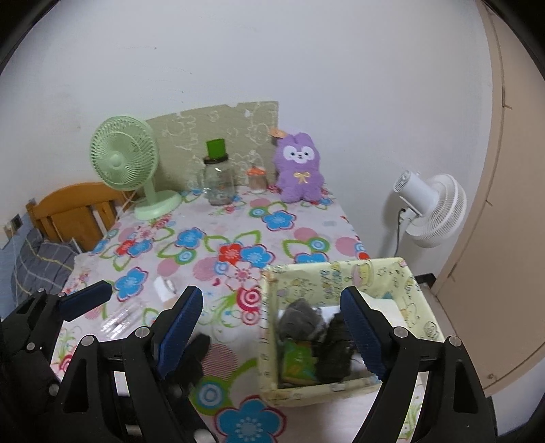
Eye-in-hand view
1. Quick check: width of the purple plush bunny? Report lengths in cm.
12.1 centimetres
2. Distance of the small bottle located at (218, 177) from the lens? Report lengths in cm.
54.5 centimetres
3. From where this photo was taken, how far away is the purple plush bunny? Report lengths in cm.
55.9 centimetres
